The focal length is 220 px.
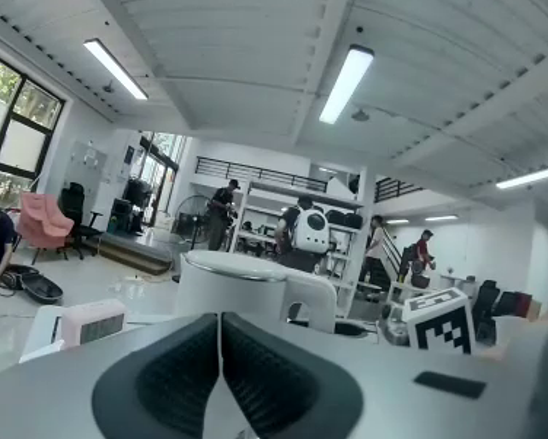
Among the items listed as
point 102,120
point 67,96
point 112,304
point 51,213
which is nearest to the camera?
point 112,304

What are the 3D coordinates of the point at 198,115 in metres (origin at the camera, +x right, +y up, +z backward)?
(-1.275, 1.868, -3.521)

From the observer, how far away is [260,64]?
2.146 m

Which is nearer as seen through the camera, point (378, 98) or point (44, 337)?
point (44, 337)

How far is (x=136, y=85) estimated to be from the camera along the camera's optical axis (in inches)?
81.59

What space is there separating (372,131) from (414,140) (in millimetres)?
676

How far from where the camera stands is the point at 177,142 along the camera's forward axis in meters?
4.575

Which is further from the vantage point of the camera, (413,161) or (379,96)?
(413,161)

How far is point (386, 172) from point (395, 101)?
5.774 feet

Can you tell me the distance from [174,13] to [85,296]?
290.7 centimetres

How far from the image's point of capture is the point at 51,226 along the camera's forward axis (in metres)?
1.948

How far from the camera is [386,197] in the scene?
5464 mm

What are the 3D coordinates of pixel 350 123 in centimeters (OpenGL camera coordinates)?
(114.8, 136.6, -307.3)

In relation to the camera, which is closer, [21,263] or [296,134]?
[21,263]

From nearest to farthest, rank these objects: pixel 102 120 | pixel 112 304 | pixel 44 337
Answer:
pixel 44 337 < pixel 112 304 < pixel 102 120

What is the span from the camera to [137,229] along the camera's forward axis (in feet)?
14.589

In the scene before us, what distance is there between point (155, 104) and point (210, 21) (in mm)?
2260

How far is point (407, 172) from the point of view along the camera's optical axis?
13.041ft

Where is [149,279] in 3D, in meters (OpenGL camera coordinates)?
(-1.740, -0.886, -2.745)

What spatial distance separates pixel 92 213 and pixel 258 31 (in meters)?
3.757

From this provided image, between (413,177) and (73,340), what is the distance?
4.866 meters

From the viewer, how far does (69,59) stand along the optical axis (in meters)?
1.780

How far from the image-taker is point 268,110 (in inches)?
120.67
